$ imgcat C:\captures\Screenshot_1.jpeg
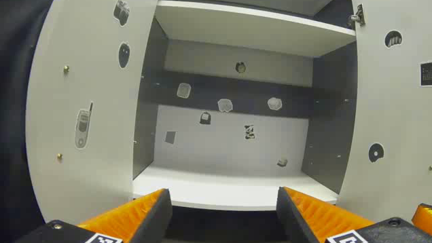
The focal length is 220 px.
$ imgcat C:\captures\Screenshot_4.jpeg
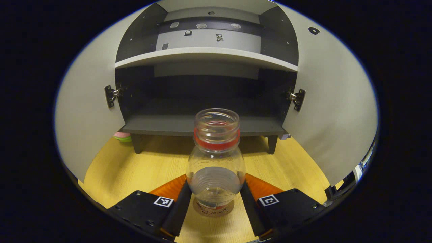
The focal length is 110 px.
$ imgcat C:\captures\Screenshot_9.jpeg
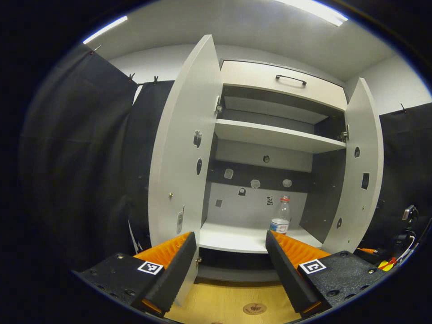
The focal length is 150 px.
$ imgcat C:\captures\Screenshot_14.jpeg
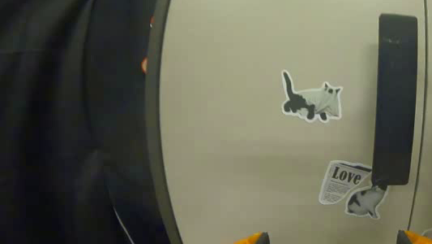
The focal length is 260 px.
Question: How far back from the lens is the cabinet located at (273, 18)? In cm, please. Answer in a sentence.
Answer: In camera coordinates, the cabinet located at (273, 18) has a depth of 20.9cm.

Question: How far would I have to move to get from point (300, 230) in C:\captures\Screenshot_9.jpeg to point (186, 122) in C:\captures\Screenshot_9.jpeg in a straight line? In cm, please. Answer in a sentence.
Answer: The distance of point (300, 230) in C:\captures\Screenshot_9.jpeg from point (186, 122) in C:\captures\Screenshot_9.jpeg is about 75.0cm.

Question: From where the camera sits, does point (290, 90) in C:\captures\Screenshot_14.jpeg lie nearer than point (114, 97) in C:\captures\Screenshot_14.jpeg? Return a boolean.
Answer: True

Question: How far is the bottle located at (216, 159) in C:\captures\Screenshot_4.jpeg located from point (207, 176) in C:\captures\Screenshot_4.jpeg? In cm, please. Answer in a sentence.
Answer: Point (207, 176) in C:\captures\Screenshot_4.jpeg lies at a distance from the bottle located at (216, 159) in C:\captures\Screenshot_4.jpeg of about 2.4cm.

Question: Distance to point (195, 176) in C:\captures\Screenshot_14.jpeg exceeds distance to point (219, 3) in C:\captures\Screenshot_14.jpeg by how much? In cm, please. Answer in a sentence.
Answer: The additional distance from the camera to point (195, 176) in C:\captures\Screenshot_14.jpeg, beyond point (219, 3) in C:\captures\Screenshot_14.jpeg, is 3.6cm.

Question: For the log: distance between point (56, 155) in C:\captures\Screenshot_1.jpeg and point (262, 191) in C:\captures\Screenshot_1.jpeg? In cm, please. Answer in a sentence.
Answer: The actual distance between point (56, 155) in C:\captures\Screenshot_1.jpeg and point (262, 191) in C:\captures\Screenshot_1.jpeg is close to 49.4cm.

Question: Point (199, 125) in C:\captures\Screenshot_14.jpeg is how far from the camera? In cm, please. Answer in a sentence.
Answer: Along the camera's viewing axis, point (199, 125) in C:\captures\Screenshot_14.jpeg is 25.3cm out.

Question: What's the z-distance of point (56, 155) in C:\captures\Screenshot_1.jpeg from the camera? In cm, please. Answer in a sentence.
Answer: The picture puts point (56, 155) in C:\captures\Screenshot_1.jpeg at a depth of 17.3cm.

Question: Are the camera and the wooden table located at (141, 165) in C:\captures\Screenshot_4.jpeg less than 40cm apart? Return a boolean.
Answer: True

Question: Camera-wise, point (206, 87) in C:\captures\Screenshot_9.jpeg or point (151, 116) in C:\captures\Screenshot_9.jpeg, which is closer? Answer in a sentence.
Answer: Between point (206, 87) in C:\captures\Screenshot_9.jpeg and point (151, 116) in C:\captures\Screenshot_9.jpeg, the lens is nearest to point (206, 87) in C:\captures\Screenshot_9.jpeg.

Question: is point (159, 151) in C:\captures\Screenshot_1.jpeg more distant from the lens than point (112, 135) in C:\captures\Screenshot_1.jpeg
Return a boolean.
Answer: True

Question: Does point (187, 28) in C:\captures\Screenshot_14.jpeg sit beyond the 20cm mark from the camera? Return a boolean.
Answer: True

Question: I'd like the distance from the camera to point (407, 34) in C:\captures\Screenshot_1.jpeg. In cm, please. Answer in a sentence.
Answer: The depth of point (407, 34) in C:\captures\Screenshot_1.jpeg is 24.9cm.

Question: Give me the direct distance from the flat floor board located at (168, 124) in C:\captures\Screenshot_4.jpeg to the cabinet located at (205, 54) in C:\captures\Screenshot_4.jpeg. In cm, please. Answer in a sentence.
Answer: The distance of the flat floor board located at (168, 124) in C:\captures\Screenshot_4.jpeg from the cabinet located at (205, 54) in C:\captures\Screenshot_4.jpeg is about 19.9cm.

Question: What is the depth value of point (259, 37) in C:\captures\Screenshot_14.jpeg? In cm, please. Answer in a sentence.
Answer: The camera sees point (259, 37) in C:\captures\Screenshot_14.jpeg at a depth of 21.6cm.

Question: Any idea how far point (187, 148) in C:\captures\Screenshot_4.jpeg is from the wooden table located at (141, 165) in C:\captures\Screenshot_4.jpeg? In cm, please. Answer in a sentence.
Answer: In the real scene, point (187, 148) in C:\captures\Screenshot_4.jpeg and the wooden table located at (141, 165) in C:\captures\Screenshot_4.jpeg are separated by 17.0cm, point to point.

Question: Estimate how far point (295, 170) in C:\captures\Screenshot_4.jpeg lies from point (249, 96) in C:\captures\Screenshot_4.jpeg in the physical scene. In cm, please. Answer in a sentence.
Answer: Point (249, 96) in C:\captures\Screenshot_4.jpeg and point (295, 170) in C:\captures\Screenshot_4.jpeg sit about 41.4cm from each other.

